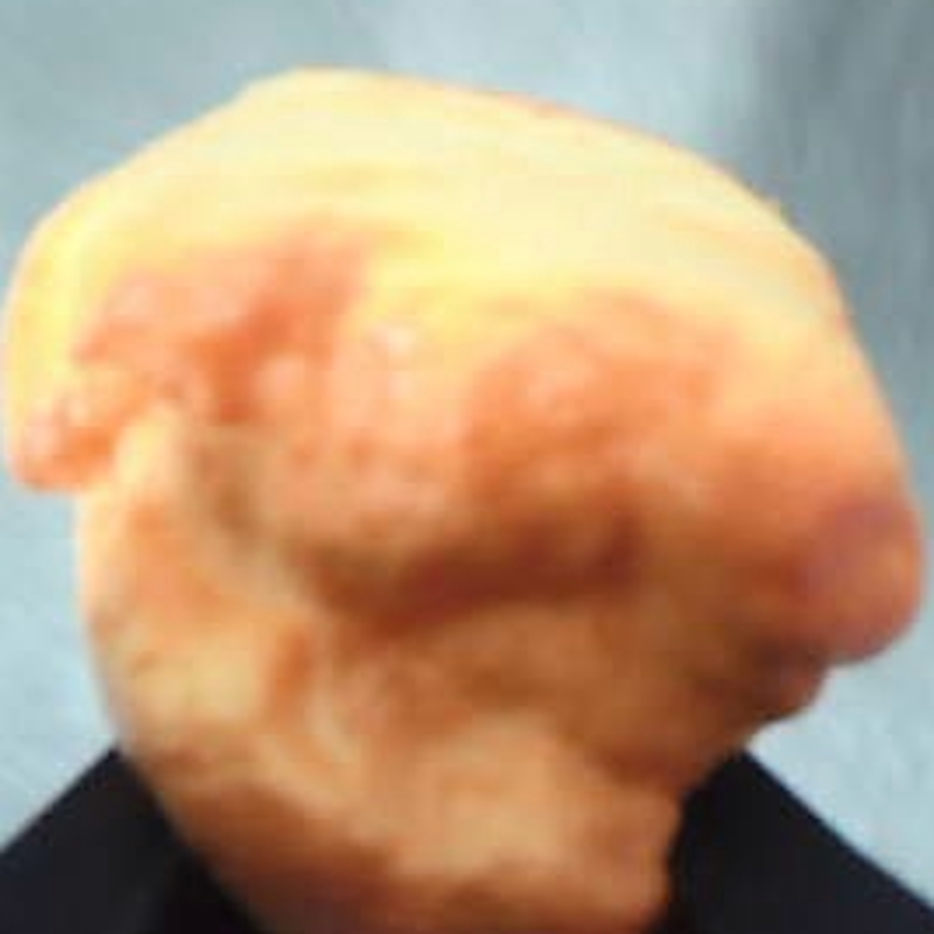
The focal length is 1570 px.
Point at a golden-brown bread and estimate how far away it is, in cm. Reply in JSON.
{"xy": [470, 428], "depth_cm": 7.3}
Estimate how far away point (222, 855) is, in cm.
7.7
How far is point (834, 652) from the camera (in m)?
0.078
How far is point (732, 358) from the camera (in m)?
0.077
